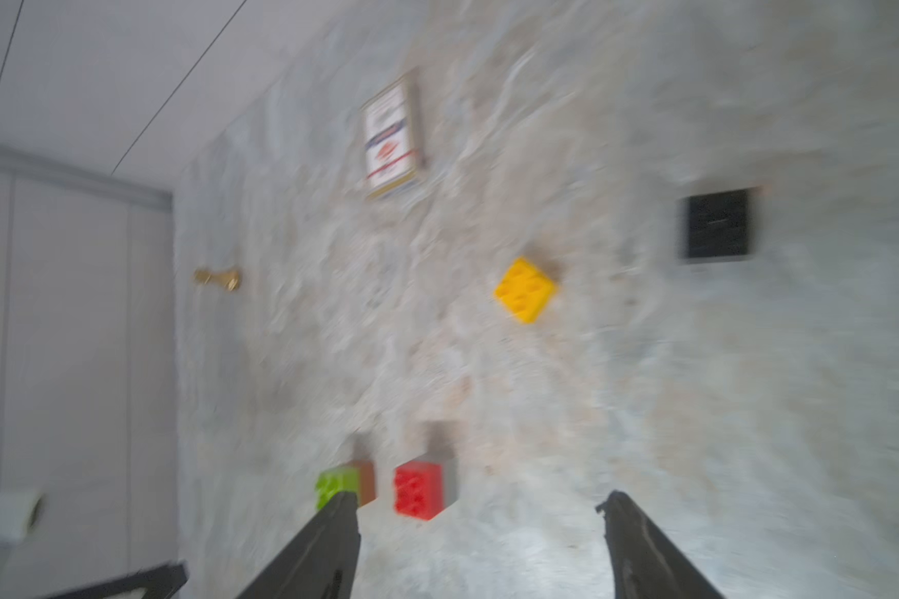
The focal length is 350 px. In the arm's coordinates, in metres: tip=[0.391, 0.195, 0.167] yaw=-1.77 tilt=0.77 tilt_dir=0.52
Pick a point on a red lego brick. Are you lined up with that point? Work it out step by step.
Red lego brick: at (419, 499)
Spot straight below the gripper: (608, 413)
Gap right in the image ≈ -0.128 m
Gap up in the image ≈ -0.068 m
Image right, in the arm's axes = (cos(yaw), sin(yaw)) = (cos(-1.77), sin(-1.77)) = (-0.198, -0.980)
Image up, in the arm's axes = (-sin(yaw), cos(yaw)) = (0.980, -0.198)
Move = gap right × image right + gap up × image up = -0.128 × (-0.198, -0.980) + (-0.068) × (0.980, -0.198) = (-0.041, 0.139) m
Goal = tip + move = (0.391, 0.195) + (-0.041, 0.139) = (0.350, 0.334) m
Length of the move = √((-0.041)² + 0.139²) = 0.145 m
Lined up (within 0.02 m)? 0.145 ≥ 0.02, so no
